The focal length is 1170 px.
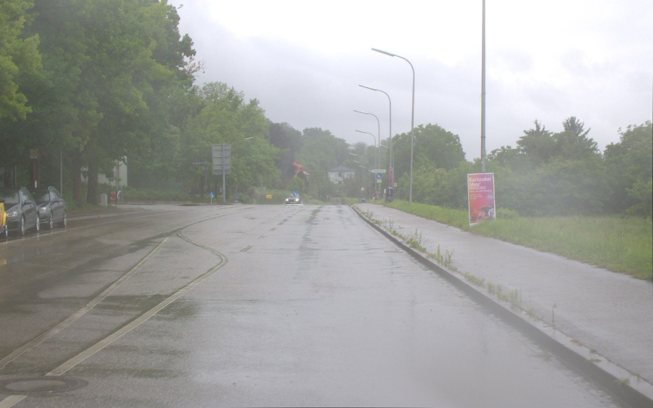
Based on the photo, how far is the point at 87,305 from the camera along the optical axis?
47.0ft

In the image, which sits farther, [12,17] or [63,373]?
[12,17]

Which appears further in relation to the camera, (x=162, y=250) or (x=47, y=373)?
(x=162, y=250)

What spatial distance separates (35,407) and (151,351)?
280 centimetres

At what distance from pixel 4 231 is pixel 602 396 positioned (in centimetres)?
2387

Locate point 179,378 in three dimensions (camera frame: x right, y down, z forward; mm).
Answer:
(-1138, 1394, 9152)

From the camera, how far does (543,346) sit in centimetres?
1149

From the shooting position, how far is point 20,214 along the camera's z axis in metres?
33.2

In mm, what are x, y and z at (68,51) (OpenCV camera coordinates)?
(-10011, -5780, 45601)

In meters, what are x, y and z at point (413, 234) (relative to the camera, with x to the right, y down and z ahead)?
(2.40, 0.93, 31.57)

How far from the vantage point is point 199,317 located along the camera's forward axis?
1333cm

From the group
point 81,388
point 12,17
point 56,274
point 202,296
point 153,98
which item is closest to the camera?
point 81,388

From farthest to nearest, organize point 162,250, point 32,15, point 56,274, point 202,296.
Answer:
point 32,15 > point 162,250 > point 56,274 > point 202,296

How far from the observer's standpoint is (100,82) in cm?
4797

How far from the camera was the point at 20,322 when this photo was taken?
1282 cm

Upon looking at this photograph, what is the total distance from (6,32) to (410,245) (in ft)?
56.5

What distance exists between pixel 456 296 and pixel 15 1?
27.0m

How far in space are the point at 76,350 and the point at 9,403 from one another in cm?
250

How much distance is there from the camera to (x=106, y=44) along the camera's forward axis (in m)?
48.5

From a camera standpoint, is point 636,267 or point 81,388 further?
point 636,267

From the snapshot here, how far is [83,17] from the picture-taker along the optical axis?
45.4m

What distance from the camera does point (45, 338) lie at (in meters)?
11.4

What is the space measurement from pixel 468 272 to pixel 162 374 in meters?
9.91
